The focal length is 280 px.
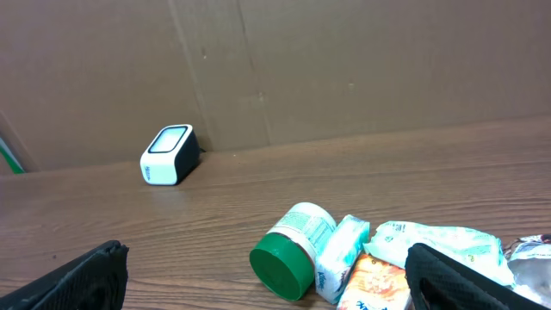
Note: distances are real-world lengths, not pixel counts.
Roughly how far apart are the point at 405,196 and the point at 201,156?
0.466m

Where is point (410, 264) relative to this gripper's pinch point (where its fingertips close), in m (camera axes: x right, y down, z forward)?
(0.046, 0.002, -0.002)

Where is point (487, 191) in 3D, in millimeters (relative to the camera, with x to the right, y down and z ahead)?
(286, 50, 369)

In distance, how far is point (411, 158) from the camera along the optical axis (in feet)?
1.576

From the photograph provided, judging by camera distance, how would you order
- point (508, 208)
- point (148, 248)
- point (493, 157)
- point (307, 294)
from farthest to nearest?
point (493, 157), point (148, 248), point (508, 208), point (307, 294)

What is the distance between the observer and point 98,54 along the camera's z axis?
0.648 metres

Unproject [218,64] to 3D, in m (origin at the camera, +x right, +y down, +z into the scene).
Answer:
(-0.119, -0.194, 0.605)

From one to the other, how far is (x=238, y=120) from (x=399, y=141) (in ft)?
1.159

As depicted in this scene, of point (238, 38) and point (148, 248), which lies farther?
point (238, 38)

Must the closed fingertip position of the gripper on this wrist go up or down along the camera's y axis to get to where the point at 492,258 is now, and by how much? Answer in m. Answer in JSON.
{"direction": "down", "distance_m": 0.053}

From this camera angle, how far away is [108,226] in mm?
480

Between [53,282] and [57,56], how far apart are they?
0.813 meters

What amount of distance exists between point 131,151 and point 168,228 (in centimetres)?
41.2

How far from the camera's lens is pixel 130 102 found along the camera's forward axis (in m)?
0.689

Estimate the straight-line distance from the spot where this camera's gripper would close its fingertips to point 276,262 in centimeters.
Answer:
18.0

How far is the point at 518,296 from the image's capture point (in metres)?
0.061

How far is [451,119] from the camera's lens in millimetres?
567

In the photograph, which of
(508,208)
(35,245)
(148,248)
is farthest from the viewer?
(35,245)

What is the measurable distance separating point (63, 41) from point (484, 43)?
0.888 meters

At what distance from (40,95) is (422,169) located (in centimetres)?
91.9

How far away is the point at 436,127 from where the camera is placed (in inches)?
22.43

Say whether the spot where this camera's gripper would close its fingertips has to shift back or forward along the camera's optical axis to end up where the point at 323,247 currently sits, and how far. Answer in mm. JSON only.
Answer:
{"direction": "forward", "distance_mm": 182}

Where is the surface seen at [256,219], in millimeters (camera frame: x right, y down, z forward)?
(-24, 97, 416)

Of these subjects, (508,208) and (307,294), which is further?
(508,208)

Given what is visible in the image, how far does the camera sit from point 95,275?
0.256 feet

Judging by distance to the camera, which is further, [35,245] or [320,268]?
[35,245]

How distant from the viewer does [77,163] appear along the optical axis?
2.686 feet
